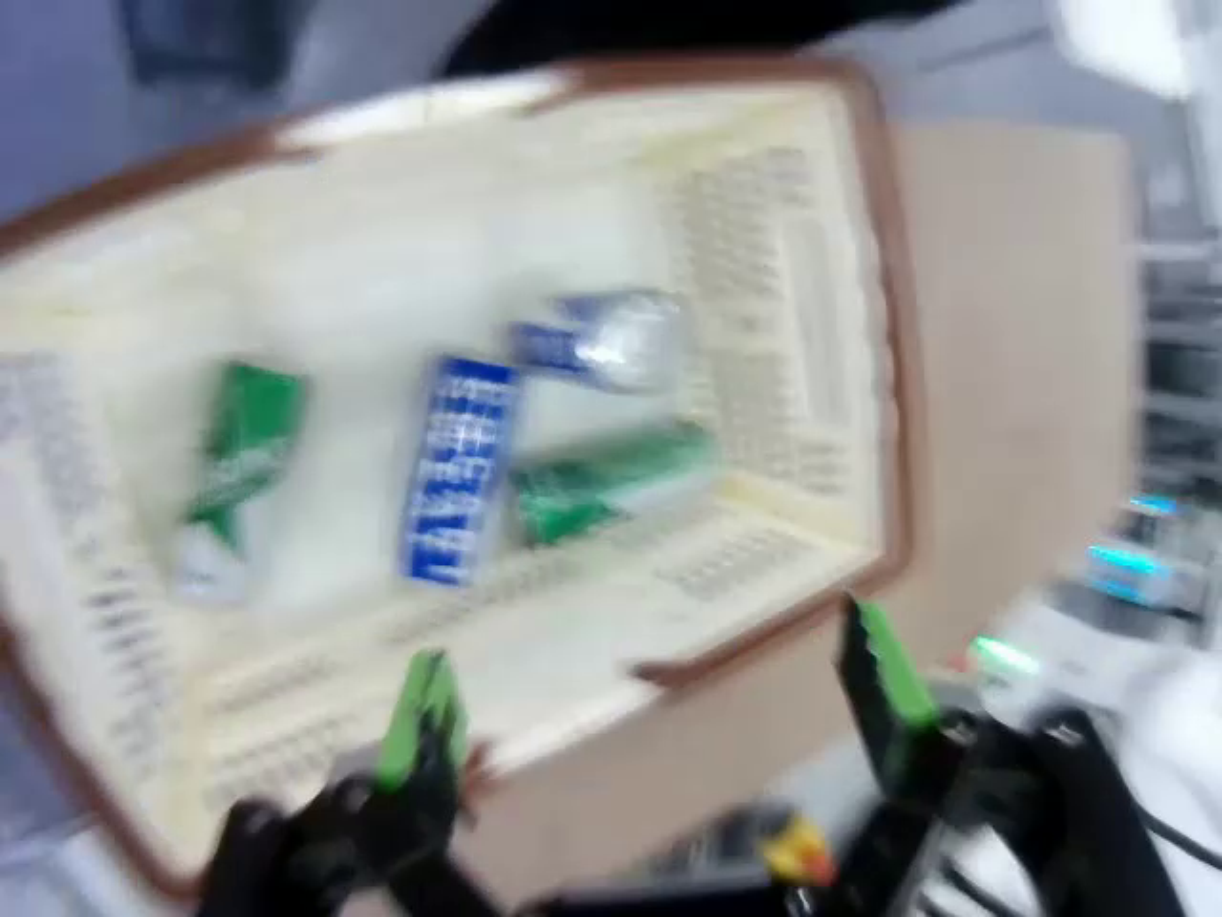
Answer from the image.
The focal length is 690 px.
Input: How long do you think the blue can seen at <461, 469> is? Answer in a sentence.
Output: The estimate for the length of the blue can seen at <461, 469> is 13.3 cm.
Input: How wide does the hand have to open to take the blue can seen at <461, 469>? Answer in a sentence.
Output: The width across the blue can seen at <461, 469> works out to 5.2 cm.
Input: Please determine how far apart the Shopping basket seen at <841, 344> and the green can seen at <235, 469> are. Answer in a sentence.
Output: The estimated distance from the green can seen at <235, 469> to the Shopping basket is 32.4 cm.
